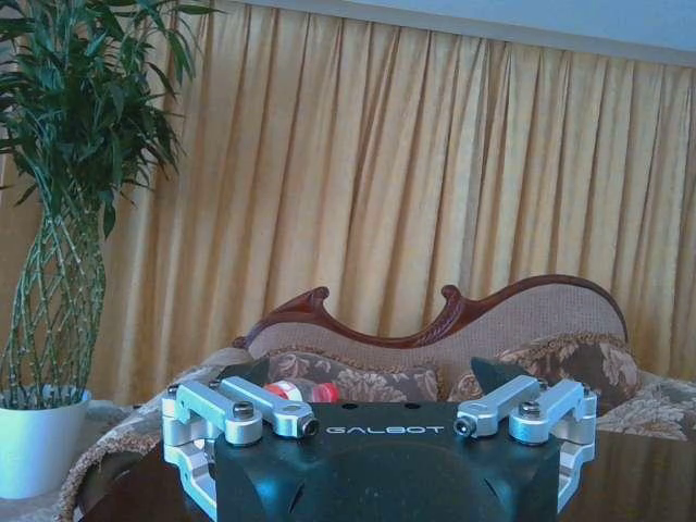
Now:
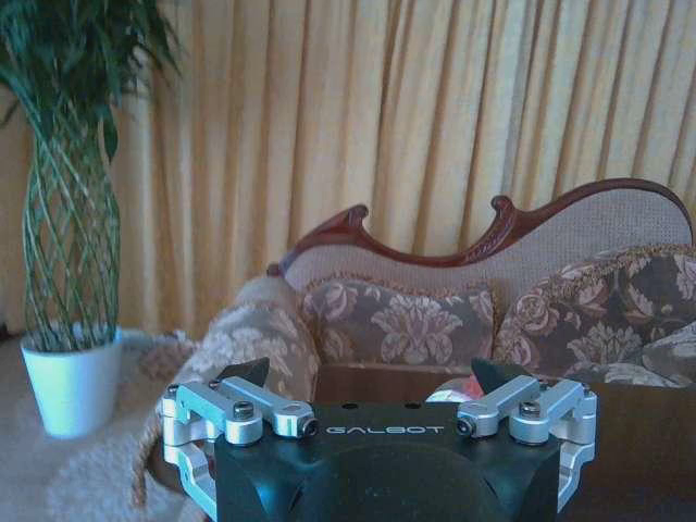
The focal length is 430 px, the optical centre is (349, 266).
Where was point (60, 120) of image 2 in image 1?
[68, 200]
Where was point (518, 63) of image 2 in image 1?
[471, 176]
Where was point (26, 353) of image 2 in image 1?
out of view
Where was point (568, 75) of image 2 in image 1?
[515, 187]
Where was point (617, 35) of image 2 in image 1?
[555, 158]
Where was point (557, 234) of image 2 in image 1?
[500, 321]
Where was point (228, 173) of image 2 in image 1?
[213, 256]
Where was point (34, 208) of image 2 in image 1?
[30, 272]
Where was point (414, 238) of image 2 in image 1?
[379, 323]
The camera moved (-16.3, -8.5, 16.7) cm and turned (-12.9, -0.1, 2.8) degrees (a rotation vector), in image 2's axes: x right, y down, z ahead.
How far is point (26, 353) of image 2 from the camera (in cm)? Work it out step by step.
Same point in image 1: out of view, so can't triangulate
Depth ≈ 146.6 cm
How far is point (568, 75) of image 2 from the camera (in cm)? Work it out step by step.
Same point in image 1: (515, 187)
Lens distortion: small
Corrected for the turn = (515, 187) rotated by (12.9, 0.1, -2.8) degrees = (521, 72)
Disparity in x = 521 − 568 = -47 px
Pixels from centre = 521 − 349 = 172 px
Depth = (focal length × move right − pixels from centre × move ahead) / disparity = (430 × (-16.3) − 172 × 16.7) / (-47) = (-7009 − 2872.4) / (-47) = -9881.4 / (-47) = 210.2 cm
